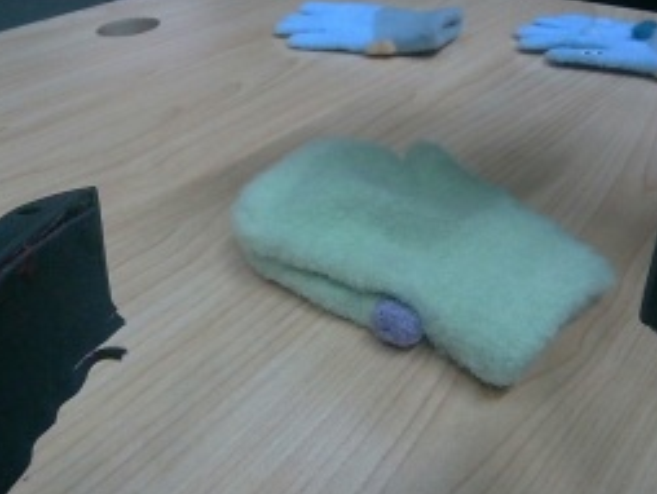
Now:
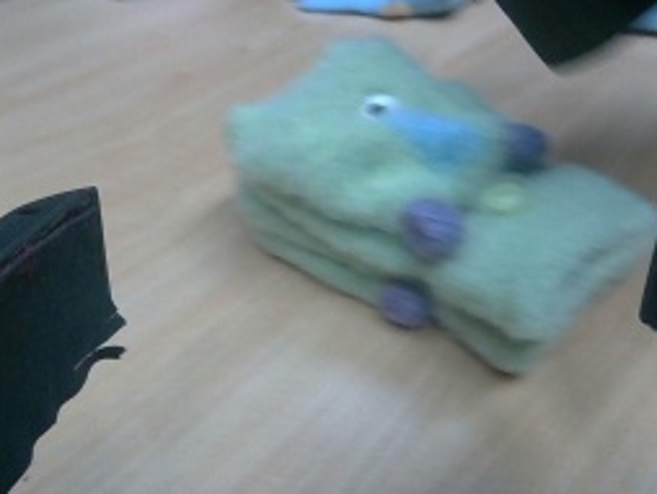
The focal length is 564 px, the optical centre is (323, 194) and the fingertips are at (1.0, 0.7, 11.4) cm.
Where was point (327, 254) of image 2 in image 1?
[322, 279]
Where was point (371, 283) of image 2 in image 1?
[366, 307]
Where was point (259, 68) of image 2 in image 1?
[252, 102]
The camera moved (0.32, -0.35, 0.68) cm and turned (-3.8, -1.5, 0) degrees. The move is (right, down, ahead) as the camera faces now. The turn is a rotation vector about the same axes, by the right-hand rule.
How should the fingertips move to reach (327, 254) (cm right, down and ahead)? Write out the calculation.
Same point in image 1: (322, 279)
Lens distortion: small
With the camera's turn undone = (322, 279) rotated by (3.8, 1.5, 0) degrees = (337, 241)
Shift in y = 241 − 254 = -13 px
Pixels from centre = 241 − 194 = 47 px
Depth = (focal length × move down − pixels from centre × move ahead) / shift = (564 × (-0.35) − 47 × 0.68) / (-13) = (-197.4 − 31.96) / (-13) = -229.36 / (-13) = 17.6 cm
Right of the camera = (x − centre x) × depth / focal length = (327 − 323) × 17.6 / 564 = 0.1 cm
Down from the camera = (y − centre y) × depth / focal length = (254 − 194) × 17.6 / 564 = 1.9 cm
From the fingertips = (right, down, depth) − fingertips = (0.1, 1.9, 17.6) − (1.0, 0.7, 11.4) = (-0.9, 1.2, 6.2) cm
Between the fingers? no
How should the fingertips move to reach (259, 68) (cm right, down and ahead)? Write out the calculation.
Same point in image 1: (252, 102)
Lens distortion: small
With the camera's turn undone = (252, 102) rotated by (3.8, 1.5, 0) degrees = (266, 63)
Shift in x = 266 − 259 = 7 px, too small to triangulate
Estimated depth ≈ 30.7 cm
Right of the camera = (x − centre x) × depth / focal length = (259 − 323) × 30.7 / 564 = -3.5 cm
Down from the camera = (y − centre y) × depth / focal length = (68 − 194) × 30.7 / 564 = -6.9 cm
From the fingertips = (right, down, depth) − fingertips = (-3.5, -6.9, 30.7) − (1.0, 0.7, 11.4) = (-4.5, -7.6, 19.3) cm
Between the fingers? no
